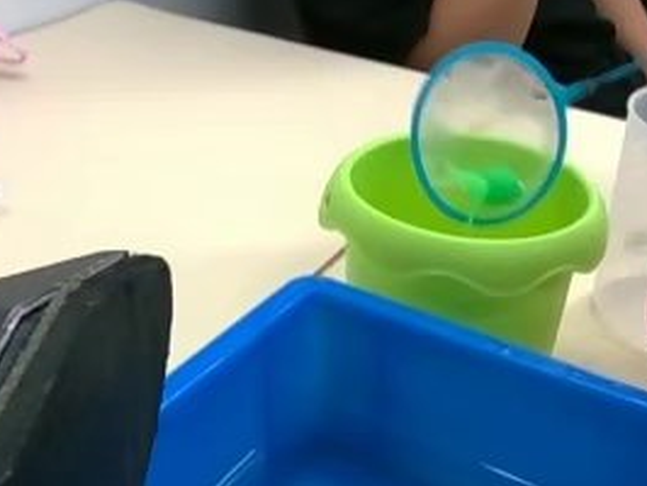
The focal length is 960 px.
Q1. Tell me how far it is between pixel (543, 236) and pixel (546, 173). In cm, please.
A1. 5.0

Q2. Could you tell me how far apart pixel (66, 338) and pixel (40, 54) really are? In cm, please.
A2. 80.2

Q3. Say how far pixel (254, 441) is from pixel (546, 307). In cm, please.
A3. 12.7

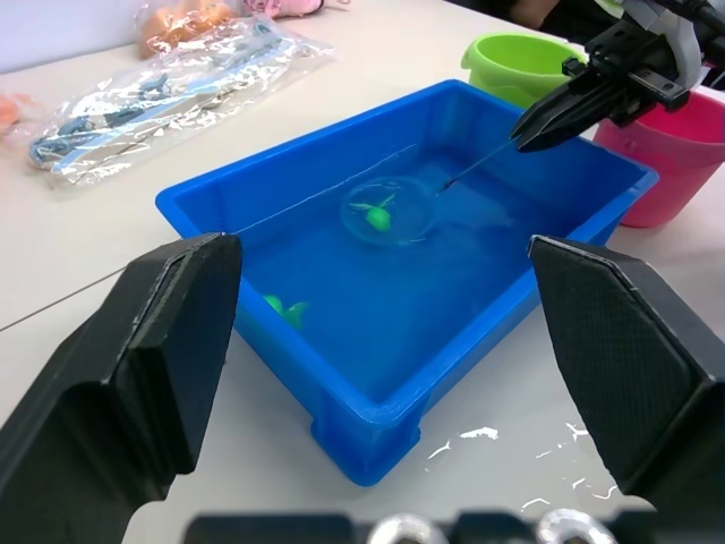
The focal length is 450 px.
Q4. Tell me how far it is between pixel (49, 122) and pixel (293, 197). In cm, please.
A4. 28.9

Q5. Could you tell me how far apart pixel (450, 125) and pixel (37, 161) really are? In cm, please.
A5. 37.7

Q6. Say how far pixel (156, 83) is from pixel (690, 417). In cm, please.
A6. 55.7

